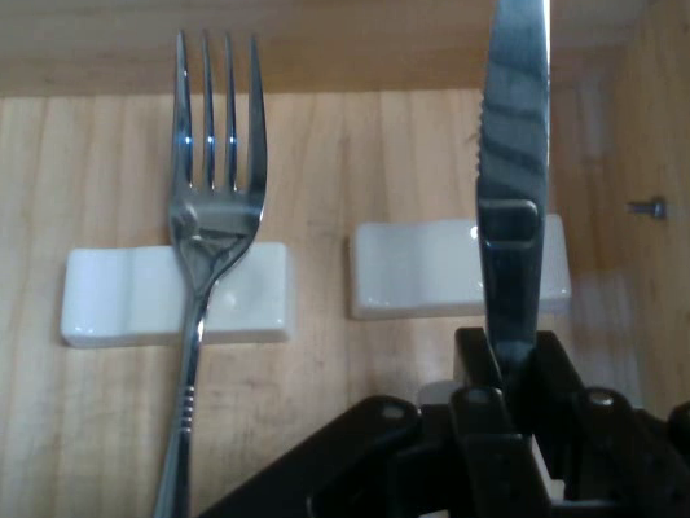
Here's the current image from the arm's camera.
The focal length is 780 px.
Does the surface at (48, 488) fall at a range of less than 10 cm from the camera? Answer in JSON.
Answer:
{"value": false}
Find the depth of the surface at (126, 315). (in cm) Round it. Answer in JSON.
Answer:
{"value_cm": 26}
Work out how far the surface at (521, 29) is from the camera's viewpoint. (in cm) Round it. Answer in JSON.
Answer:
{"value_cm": 15}
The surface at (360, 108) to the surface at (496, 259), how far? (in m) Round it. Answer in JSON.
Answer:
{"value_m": 0.15}
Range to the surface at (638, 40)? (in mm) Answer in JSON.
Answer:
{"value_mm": 257}
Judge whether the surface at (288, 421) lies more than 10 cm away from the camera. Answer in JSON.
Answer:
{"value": true}
